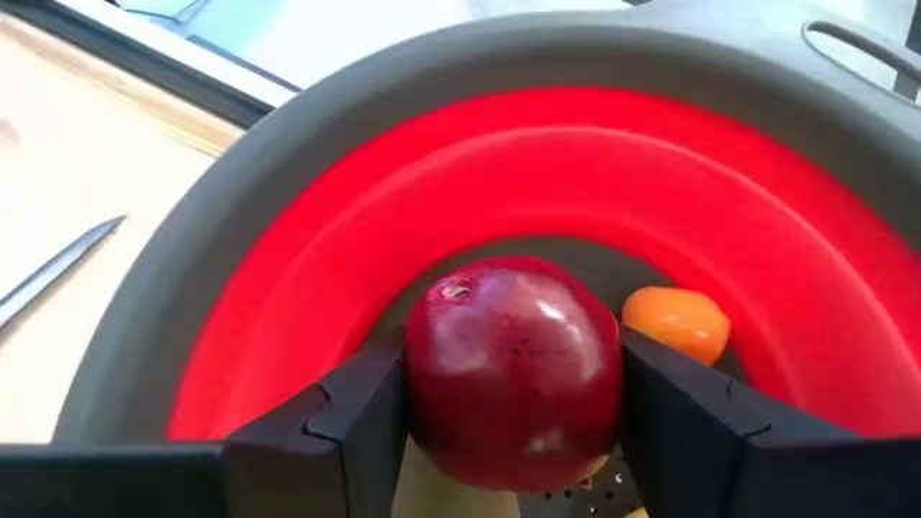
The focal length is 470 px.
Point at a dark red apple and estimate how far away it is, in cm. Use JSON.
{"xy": [511, 366], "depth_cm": 8.2}
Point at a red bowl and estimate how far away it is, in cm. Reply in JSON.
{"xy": [433, 189], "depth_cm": 13.1}
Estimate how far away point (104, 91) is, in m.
0.34
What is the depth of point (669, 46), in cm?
10.9
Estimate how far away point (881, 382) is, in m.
0.11
